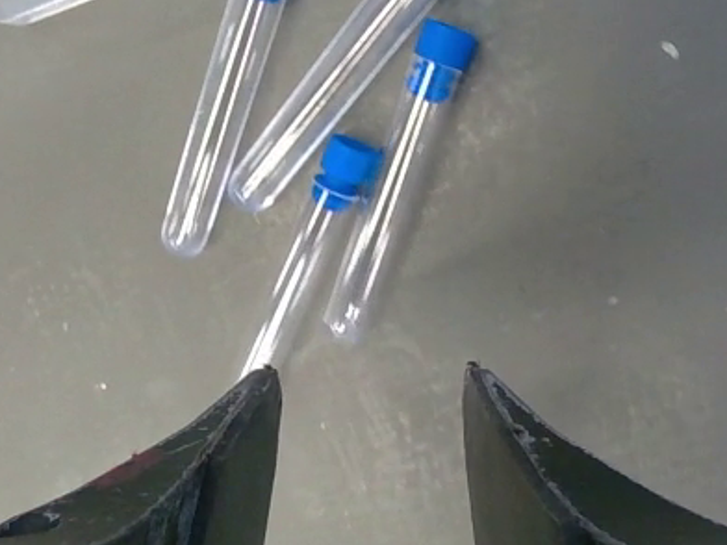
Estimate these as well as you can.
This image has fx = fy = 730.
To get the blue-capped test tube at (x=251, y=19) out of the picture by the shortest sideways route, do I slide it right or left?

left

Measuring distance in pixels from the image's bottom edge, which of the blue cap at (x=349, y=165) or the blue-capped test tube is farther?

the blue-capped test tube

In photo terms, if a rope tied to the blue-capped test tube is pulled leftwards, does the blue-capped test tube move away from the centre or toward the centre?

away from the centre

